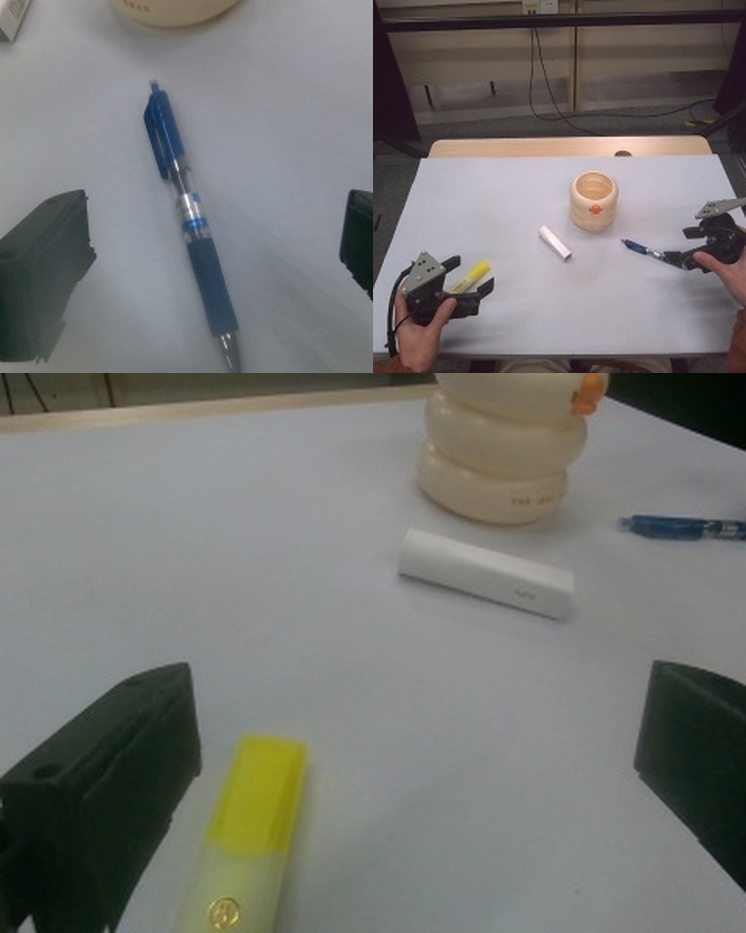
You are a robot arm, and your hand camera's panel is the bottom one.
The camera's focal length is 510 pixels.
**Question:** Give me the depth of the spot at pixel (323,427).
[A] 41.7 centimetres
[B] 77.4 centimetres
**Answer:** A

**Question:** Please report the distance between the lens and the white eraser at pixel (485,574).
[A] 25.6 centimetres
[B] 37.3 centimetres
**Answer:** A

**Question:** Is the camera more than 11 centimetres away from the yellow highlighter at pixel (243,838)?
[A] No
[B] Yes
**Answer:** B

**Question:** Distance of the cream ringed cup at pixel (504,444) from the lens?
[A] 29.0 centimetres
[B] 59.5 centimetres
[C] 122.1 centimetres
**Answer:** A

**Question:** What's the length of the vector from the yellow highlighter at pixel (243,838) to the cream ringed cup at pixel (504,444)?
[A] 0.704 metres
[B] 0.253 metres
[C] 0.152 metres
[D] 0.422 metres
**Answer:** B

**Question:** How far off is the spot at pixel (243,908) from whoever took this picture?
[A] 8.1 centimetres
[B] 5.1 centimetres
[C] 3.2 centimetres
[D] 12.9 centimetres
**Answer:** D

